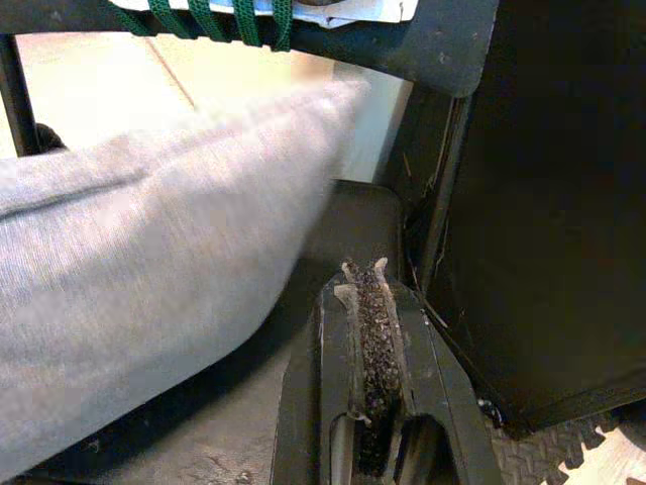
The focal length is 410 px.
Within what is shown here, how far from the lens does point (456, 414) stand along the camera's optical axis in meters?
0.066

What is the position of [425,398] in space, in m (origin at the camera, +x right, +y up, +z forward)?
(0.017, -0.027, 0.067)

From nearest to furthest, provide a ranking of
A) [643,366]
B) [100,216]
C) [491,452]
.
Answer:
1. [491,452]
2. [100,216]
3. [643,366]

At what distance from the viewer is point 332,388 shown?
6.8 centimetres

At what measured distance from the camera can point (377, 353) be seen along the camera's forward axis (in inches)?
2.93

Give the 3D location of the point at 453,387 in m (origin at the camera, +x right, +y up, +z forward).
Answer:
(0.022, -0.026, 0.070)

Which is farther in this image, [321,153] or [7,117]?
[7,117]

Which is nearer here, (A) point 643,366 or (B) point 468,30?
(B) point 468,30

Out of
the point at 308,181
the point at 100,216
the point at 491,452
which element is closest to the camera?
the point at 491,452

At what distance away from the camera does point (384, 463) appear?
0.237ft

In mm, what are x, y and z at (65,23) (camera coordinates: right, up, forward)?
(-208, 172, 327)

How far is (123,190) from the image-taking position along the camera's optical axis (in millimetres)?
170

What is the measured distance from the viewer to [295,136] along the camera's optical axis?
236mm

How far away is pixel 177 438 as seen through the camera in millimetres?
316

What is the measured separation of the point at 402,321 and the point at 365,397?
0.018 meters

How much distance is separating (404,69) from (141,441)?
35.6cm

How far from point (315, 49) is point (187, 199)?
194 millimetres

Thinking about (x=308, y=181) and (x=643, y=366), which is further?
(x=643, y=366)

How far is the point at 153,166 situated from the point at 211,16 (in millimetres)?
177

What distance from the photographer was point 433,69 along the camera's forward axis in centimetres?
31.6

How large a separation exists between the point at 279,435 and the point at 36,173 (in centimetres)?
15.0

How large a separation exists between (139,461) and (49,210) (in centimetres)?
23.7

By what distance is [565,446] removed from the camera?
700 mm
